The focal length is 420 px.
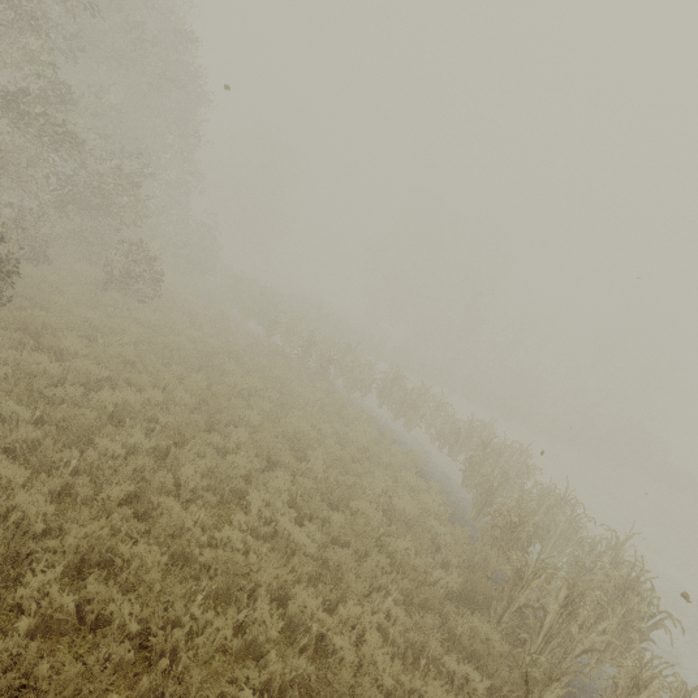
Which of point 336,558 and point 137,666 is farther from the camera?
point 336,558

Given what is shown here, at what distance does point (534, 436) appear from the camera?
100 ft

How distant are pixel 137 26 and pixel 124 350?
1236 centimetres

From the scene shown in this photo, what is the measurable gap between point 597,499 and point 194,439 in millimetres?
21014

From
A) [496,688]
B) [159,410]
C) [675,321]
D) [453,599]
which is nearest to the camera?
[496,688]

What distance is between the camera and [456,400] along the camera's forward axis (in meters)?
30.8

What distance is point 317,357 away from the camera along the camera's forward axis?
758 inches

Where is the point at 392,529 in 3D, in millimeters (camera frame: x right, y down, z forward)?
(870, 3607, 8262)

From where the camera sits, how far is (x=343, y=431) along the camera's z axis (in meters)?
12.0

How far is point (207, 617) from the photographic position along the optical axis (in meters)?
4.39

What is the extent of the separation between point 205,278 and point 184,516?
84.6ft

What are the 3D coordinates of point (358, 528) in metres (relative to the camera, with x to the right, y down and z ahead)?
(0.17, 3.21, 7.39)

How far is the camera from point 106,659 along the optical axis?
3.94m

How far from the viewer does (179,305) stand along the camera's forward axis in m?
18.2

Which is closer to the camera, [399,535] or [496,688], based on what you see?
[496,688]

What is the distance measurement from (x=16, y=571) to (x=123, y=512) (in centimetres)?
156

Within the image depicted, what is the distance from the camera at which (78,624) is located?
424 centimetres

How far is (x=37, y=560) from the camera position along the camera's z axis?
442cm

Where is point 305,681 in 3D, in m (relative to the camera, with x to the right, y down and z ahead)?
(-0.48, 3.65, 4.50)

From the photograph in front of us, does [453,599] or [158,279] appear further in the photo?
[158,279]

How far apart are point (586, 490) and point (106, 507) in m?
23.3

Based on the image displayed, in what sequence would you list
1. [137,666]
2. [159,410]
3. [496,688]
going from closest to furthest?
[137,666], [496,688], [159,410]
